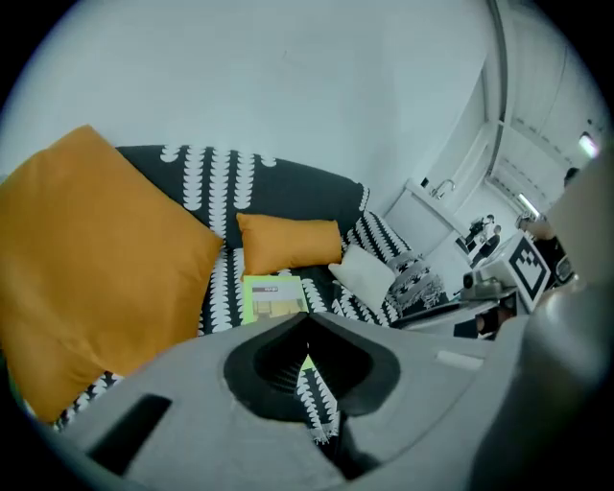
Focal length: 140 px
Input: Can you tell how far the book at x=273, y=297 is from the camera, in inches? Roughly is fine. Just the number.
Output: 14
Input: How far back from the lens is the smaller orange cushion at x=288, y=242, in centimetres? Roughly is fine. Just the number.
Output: 41
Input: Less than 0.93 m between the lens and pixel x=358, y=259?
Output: Yes.
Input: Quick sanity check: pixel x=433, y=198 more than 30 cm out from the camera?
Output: Yes.
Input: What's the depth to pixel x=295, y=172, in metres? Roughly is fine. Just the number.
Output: 0.43
